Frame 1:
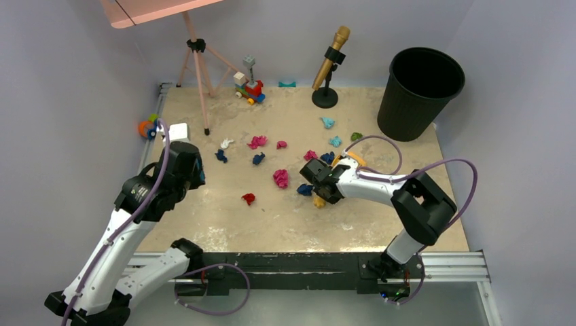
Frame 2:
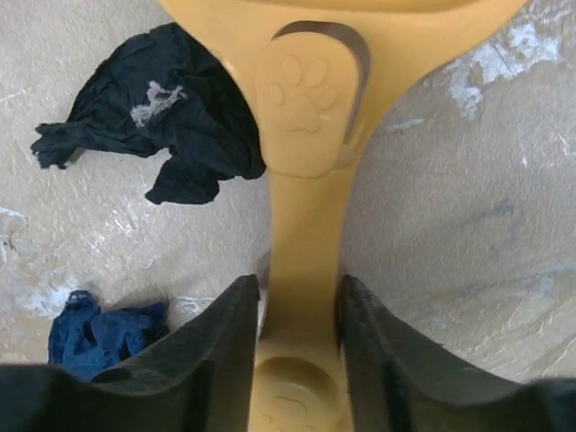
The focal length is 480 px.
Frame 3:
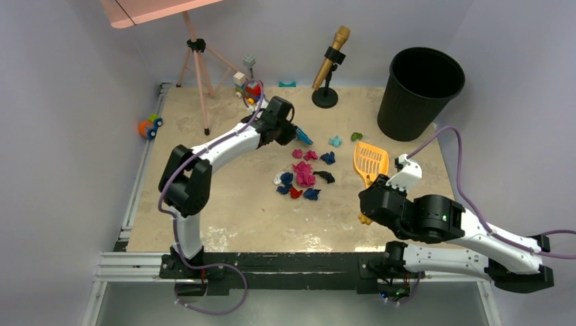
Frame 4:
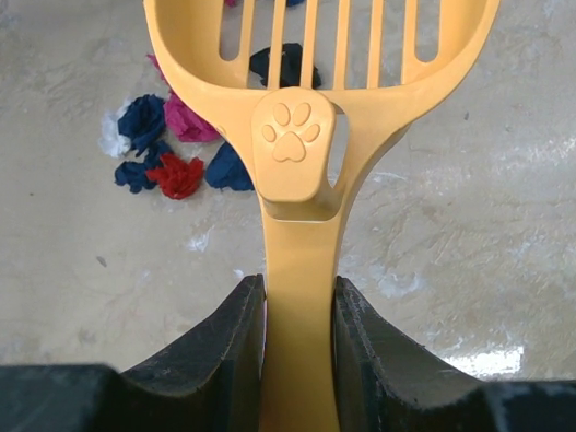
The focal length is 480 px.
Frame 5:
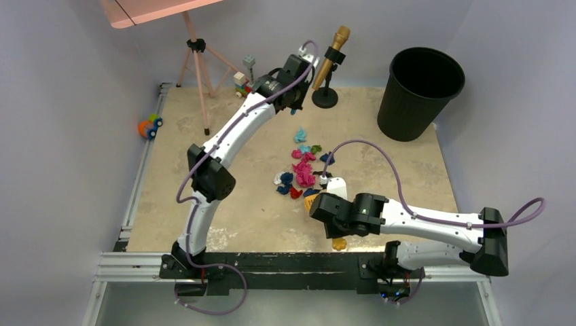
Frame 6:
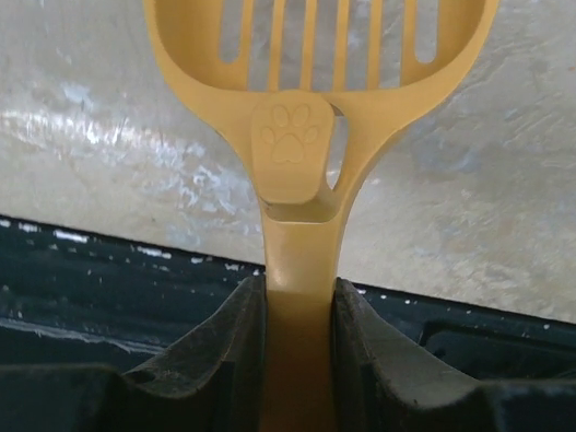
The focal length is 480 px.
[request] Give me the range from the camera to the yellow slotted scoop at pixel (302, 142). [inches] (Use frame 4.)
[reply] 3.9 in
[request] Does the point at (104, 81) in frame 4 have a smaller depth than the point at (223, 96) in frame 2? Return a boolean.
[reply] False
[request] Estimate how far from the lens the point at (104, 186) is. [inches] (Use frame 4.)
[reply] 18.3 in
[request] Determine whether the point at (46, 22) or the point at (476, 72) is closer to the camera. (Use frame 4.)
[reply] The point at (476, 72)
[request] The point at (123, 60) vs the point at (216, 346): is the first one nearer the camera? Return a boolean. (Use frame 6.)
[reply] False
